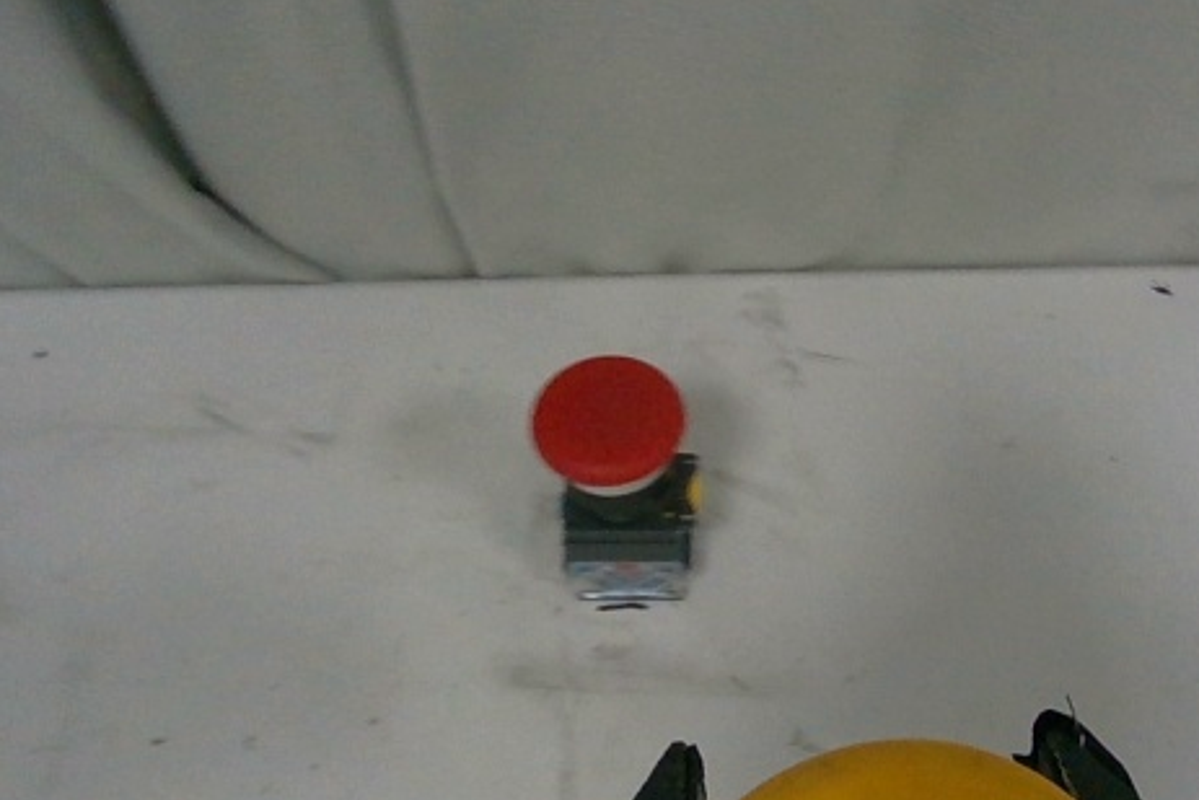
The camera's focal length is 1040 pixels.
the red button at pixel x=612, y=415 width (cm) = 3.6
